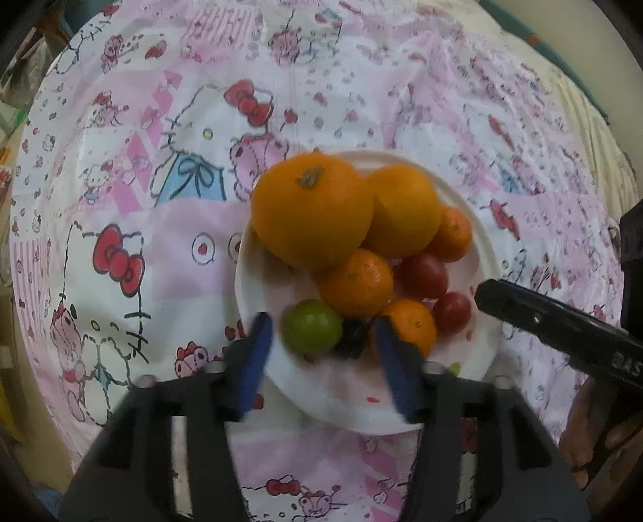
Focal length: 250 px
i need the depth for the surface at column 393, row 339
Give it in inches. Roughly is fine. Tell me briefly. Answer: The camera is 4 inches from the surface at column 393, row 339.
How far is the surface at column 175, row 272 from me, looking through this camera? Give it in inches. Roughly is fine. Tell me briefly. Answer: The depth is 5 inches.
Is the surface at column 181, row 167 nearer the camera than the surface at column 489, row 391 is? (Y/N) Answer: N
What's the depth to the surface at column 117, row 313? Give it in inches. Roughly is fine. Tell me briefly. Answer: Roughly 4 inches from the viewpoint.
